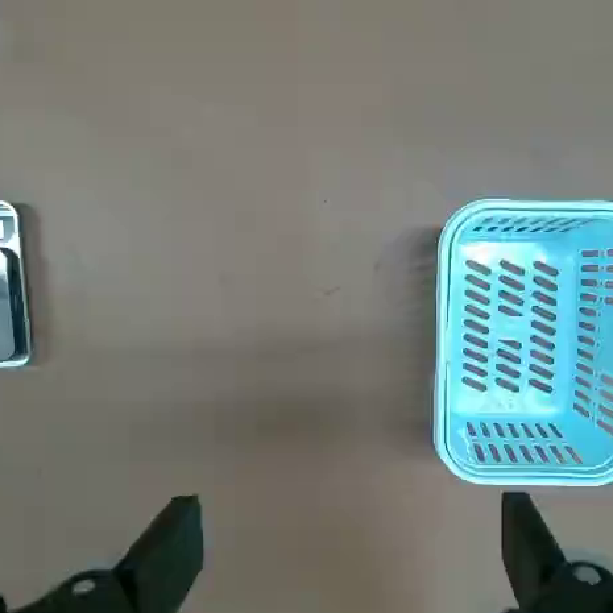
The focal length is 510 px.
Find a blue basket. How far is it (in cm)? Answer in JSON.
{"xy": [545, 282], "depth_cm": 62.6}
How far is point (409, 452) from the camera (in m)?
0.656
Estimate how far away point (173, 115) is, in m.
0.616
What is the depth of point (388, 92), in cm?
60.7
